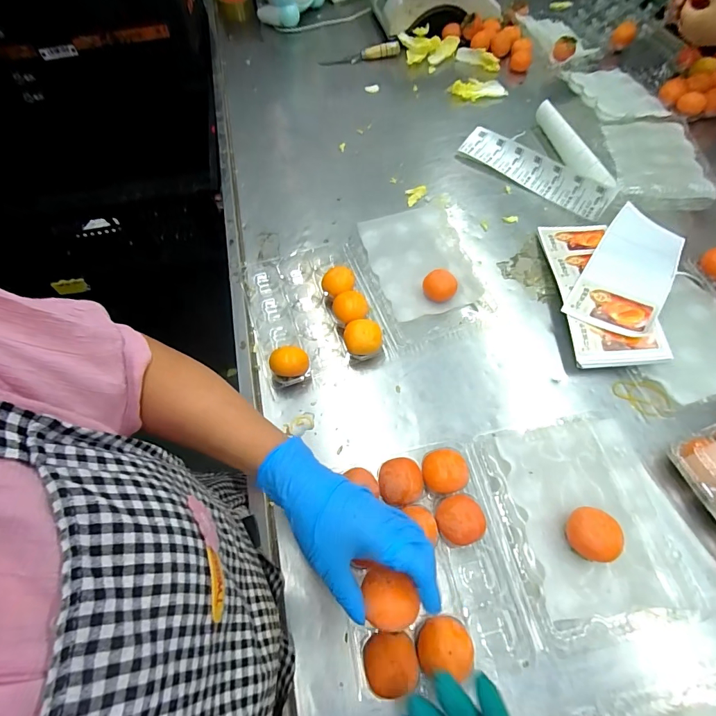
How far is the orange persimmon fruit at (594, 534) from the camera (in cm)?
41.8
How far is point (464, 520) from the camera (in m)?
0.403
